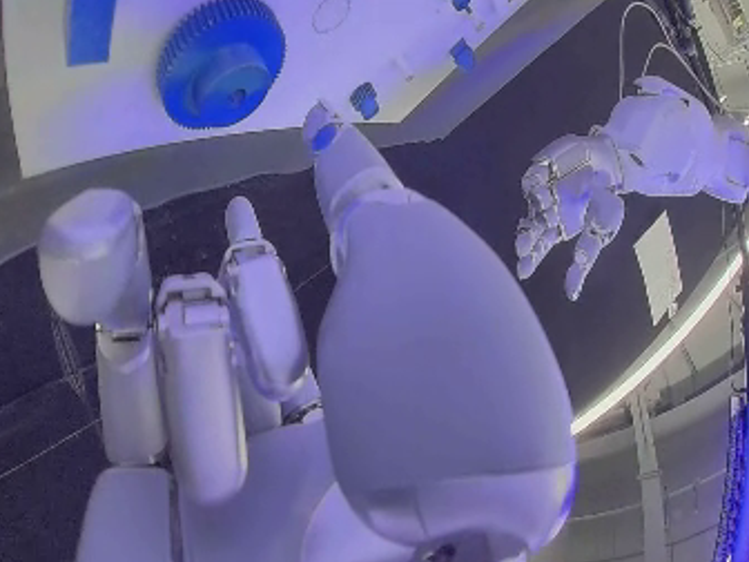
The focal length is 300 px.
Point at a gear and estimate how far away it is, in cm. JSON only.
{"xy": [219, 59], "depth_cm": 10.4}
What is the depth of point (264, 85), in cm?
12.9
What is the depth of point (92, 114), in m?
0.101
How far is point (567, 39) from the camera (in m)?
0.523
